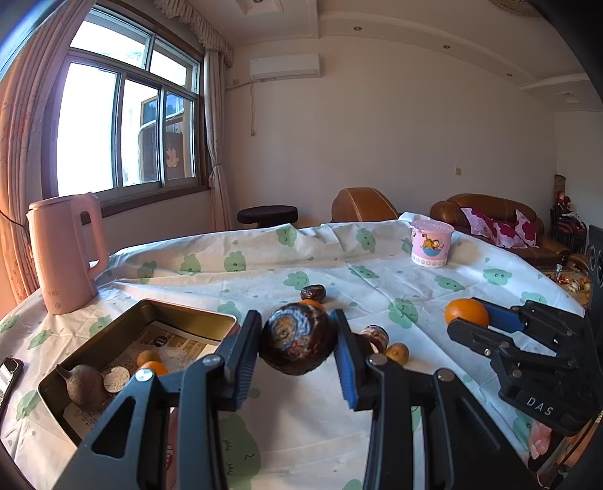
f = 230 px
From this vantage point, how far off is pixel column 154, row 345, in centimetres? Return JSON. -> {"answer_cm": 23.0}
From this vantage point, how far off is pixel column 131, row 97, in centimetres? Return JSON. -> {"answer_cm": 104.9}
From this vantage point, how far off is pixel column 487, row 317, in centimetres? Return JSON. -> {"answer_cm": 12.6}
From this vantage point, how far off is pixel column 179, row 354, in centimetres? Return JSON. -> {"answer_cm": 22.2}
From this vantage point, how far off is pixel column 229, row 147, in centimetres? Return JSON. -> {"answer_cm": 239.1}
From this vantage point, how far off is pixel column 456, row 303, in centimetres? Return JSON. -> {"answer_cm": 14.3}
